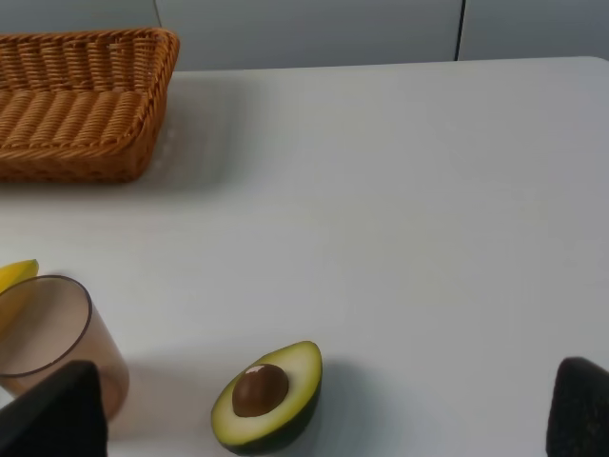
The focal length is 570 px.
Where along the depth axis is the translucent brownish cup @ x=53, y=324, counting from the camera? (Unit: centimetres)

37.3cm

What distance separates the avocado @ x=265, y=407 from the camera? (Unit: centimetres)

34.9cm

Tell me the sideways offset of the avocado @ x=265, y=407 relative to the end effector. (Unit: centimetres)

left by 2.7cm

If the gripper were to line up with the translucent brownish cup @ x=53, y=324, would it shift left or right?

left

